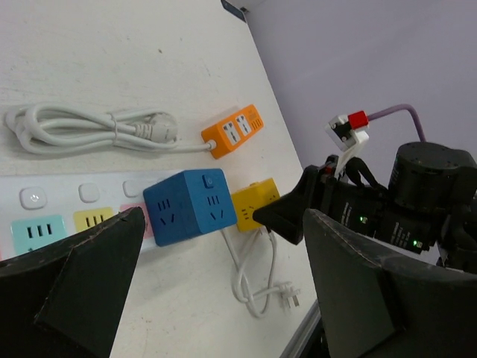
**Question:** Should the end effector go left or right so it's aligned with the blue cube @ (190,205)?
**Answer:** I'm going with left.

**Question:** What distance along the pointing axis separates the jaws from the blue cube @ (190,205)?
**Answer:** 62 mm more.

